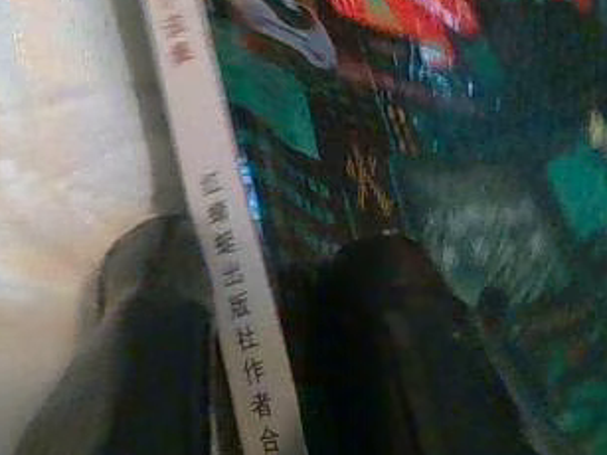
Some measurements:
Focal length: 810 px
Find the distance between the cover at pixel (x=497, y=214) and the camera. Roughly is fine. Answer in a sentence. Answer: Measured from the camera, the cover at pixel (x=497, y=214) is 12 centimeters away.
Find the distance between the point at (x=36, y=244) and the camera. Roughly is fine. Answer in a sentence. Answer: Measured from the camera, the point at (x=36, y=244) is 10 centimeters away.
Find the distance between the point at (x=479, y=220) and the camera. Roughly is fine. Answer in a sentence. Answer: Measured from the camera, the point at (x=479, y=220) is 12 centimeters away.
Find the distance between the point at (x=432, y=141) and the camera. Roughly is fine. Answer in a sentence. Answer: Measured from the camera, the point at (x=432, y=141) is 12 centimeters away.
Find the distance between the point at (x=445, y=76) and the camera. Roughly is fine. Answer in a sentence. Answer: Measured from the camera, the point at (x=445, y=76) is 12 centimeters away.
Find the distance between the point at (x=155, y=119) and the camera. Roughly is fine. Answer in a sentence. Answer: Measured from the camera, the point at (x=155, y=119) is 11 centimeters away.
